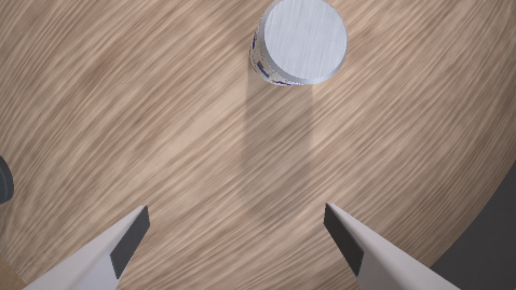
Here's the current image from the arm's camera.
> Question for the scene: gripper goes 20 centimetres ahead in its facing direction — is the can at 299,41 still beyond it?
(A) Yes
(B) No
(B) No
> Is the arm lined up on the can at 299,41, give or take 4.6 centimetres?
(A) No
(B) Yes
(A) No
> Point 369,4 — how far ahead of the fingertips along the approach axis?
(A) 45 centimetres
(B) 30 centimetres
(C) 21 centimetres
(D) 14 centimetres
(C) 21 centimetres
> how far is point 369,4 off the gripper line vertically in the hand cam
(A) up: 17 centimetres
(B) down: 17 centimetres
(A) up: 17 centimetres
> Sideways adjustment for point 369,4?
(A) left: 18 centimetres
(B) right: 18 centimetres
(B) right: 18 centimetres
